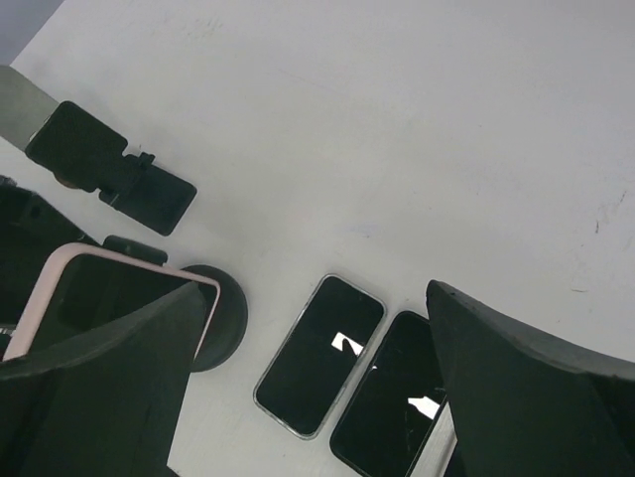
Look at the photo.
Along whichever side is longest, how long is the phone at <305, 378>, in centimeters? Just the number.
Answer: 15
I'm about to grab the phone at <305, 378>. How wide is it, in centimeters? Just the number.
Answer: 7
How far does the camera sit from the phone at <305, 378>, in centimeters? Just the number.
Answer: 37
